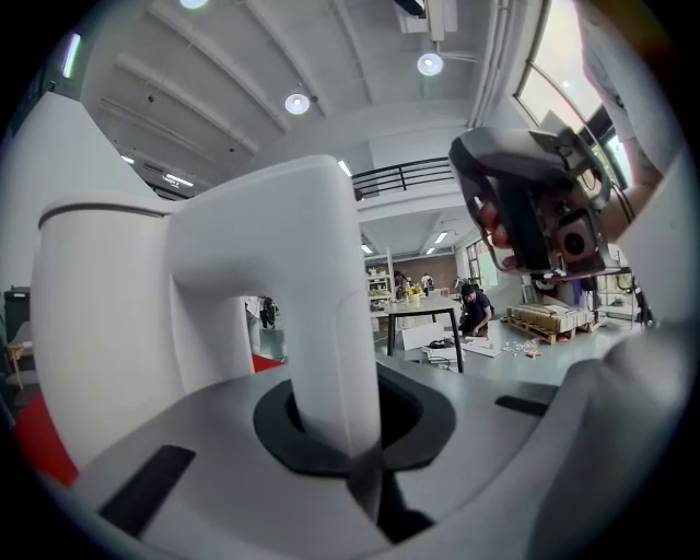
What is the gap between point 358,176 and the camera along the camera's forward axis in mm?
3591

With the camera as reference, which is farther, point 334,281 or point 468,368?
point 468,368

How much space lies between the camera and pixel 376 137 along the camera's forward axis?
11.497 ft

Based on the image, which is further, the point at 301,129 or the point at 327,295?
the point at 301,129

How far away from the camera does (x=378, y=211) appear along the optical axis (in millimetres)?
3243

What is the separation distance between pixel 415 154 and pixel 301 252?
179.76 inches

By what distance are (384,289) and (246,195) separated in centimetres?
359.6

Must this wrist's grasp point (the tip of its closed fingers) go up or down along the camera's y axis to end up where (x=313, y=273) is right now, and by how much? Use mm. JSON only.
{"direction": "up", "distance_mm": 54}

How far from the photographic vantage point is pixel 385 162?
11.198 ft

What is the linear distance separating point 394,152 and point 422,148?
70.9cm

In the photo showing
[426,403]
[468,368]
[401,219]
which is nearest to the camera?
[426,403]

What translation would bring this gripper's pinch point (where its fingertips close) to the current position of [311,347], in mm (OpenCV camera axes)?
(-21, -29, -56)

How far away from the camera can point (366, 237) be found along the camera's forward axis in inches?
170.07

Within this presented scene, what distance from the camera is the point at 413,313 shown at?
3.966ft

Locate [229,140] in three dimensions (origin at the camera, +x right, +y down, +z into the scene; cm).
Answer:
(-326.7, -371.4, 312.0)

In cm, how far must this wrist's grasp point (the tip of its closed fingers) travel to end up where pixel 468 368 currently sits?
195.7

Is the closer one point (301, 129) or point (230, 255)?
point (230, 255)

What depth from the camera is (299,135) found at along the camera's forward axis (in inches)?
138.71

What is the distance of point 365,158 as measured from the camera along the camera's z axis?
394.8 centimetres

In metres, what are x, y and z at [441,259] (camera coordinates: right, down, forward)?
(3.499, -0.631, 5.766)

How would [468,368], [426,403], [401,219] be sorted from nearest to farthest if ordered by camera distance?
[426,403] → [468,368] → [401,219]

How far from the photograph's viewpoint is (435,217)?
3.406 meters

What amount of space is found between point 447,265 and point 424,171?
3.786 m

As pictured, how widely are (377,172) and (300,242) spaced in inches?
165.19

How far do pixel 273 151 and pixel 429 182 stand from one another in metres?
4.248

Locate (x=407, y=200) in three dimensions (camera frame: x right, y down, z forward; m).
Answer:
(1.178, -1.531, 3.059)

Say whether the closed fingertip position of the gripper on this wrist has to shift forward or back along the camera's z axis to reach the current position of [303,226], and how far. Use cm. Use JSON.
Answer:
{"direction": "back", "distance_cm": 5.5}
